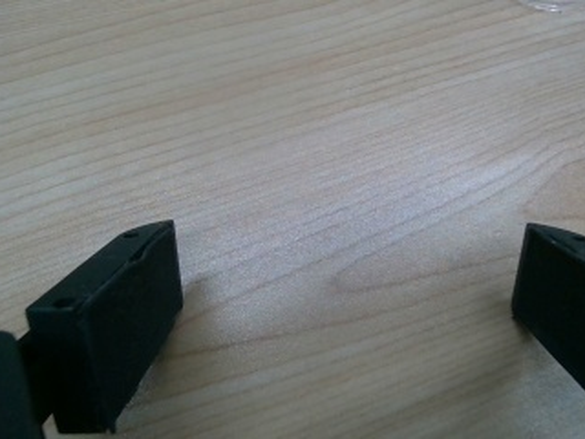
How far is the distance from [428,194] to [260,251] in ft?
0.166

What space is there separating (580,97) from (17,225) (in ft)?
0.585

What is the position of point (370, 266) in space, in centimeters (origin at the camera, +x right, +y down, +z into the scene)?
(2.0, 1.2, 10.3)

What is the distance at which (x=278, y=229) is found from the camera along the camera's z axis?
0.109 meters

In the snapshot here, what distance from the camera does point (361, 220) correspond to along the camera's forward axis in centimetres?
10.9

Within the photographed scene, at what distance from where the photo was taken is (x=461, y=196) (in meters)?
0.112

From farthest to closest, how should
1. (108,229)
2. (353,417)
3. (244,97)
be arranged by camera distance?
(244,97)
(108,229)
(353,417)

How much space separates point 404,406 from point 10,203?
4.67 inches

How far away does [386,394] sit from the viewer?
0.291 feet

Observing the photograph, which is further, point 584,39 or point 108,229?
point 584,39

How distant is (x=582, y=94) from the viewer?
129 millimetres

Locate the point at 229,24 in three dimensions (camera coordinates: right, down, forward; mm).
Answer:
(-24, -73, 150)

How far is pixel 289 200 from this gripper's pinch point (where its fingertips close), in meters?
0.020

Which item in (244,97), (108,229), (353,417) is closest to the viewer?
(353,417)

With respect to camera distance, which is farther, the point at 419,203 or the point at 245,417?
the point at 419,203

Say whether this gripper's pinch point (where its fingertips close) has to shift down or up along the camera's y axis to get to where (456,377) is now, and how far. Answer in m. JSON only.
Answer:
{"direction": "down", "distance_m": 0.029}

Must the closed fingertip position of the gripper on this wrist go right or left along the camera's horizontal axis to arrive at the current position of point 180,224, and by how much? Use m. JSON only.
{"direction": "left", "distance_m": 0.045}

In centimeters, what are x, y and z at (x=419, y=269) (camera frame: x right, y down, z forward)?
(3.3, 1.3, 10.2)

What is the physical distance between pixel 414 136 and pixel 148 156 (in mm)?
82

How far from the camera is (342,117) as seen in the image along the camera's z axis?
0.416 feet

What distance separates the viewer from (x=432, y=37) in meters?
0.143

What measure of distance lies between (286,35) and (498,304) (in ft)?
0.377

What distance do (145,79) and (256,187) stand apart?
6.0 centimetres

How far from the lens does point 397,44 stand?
0.142 metres

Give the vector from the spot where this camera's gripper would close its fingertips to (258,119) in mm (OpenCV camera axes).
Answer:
(-25, -39, 15)

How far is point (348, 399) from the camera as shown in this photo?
8.9 centimetres

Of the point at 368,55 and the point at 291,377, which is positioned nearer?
the point at 291,377
